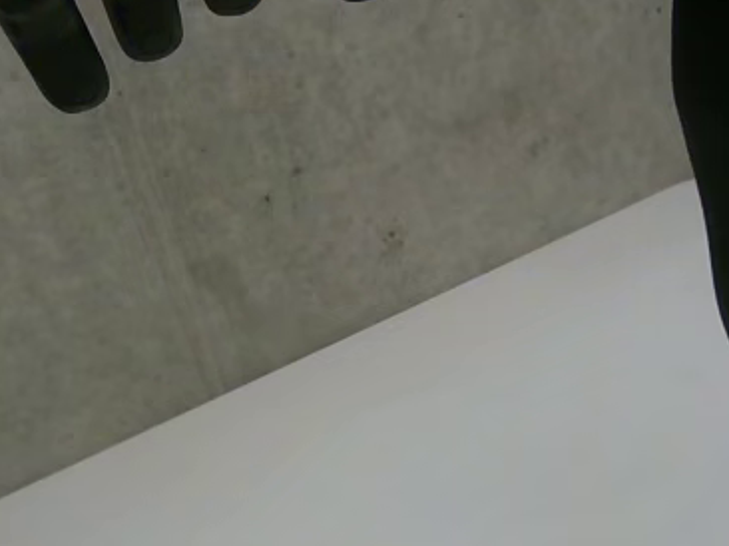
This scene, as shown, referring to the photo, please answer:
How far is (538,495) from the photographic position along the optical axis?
1.333ft

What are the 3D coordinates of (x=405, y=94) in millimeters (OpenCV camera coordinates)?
(40, -176, 774)

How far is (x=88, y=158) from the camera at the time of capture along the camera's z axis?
0.64 metres

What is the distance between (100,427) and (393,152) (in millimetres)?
372

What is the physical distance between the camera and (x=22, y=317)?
628 millimetres

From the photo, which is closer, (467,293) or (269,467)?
(269,467)

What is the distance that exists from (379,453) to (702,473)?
19.9 cm

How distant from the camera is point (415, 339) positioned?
69.3 cm

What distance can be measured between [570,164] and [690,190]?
161 mm

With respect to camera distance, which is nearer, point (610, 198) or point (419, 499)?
point (419, 499)

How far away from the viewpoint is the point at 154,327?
67.9 cm

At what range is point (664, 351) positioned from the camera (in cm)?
52.2

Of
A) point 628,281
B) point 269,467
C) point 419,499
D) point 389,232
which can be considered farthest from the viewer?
point 389,232

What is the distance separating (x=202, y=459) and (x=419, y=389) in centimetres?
16.9

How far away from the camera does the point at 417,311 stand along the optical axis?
2.557 feet

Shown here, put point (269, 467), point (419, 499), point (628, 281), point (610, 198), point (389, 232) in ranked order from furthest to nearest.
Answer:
point (610, 198), point (389, 232), point (628, 281), point (269, 467), point (419, 499)

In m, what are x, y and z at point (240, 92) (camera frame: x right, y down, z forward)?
(-0.110, -0.159, 0.695)

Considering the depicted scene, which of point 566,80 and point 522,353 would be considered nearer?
point 522,353

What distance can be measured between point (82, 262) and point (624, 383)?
0.43 meters

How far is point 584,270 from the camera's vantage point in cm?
74.7

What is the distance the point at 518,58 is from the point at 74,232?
19.19 inches

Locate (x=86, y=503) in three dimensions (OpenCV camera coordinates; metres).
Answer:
(-0.202, 0.168, 0.568)

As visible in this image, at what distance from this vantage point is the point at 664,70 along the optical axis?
93.8 cm
